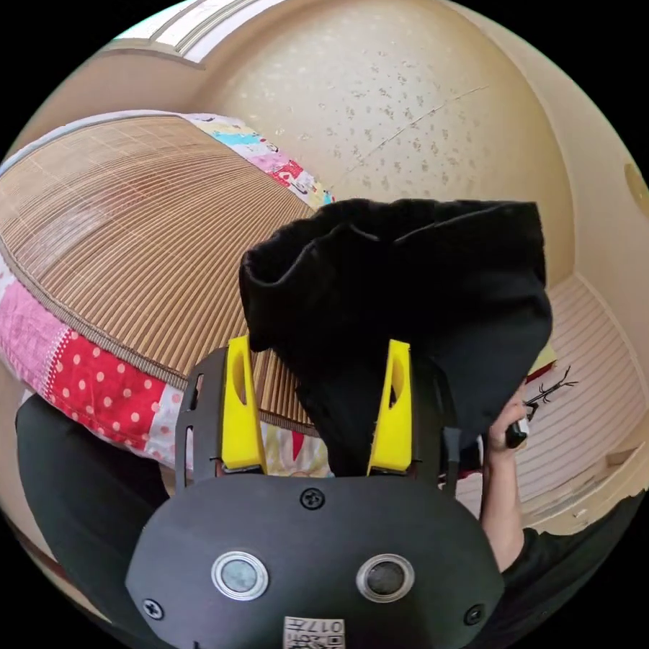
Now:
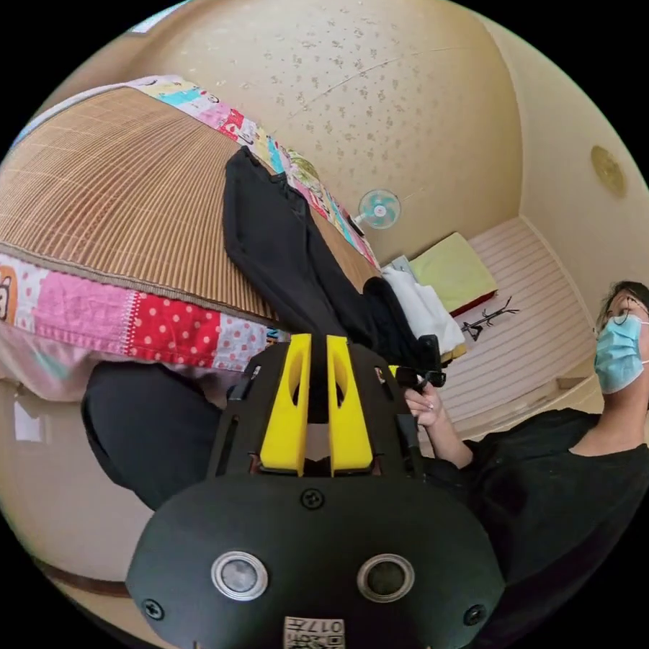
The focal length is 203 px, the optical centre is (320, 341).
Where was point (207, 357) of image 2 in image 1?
[135, 439]
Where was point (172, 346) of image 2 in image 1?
[90, 411]
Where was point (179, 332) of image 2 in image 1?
[100, 396]
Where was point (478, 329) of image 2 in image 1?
[534, 407]
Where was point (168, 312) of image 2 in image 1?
[94, 366]
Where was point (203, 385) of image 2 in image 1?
[149, 464]
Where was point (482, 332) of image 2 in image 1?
[537, 410]
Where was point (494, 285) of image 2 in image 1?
[552, 355]
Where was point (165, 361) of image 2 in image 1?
[85, 425]
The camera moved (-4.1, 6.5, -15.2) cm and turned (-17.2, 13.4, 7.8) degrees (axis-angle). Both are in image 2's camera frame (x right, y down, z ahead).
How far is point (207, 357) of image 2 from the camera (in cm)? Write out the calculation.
Same point in image 1: (135, 439)
Lens distortion: too large to triangulate
Estimated depth ≈ 27.7 cm
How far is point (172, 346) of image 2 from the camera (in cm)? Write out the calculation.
Same point in image 1: (90, 411)
Lens distortion: too large to triangulate
Estimated depth ≈ 23.1 cm
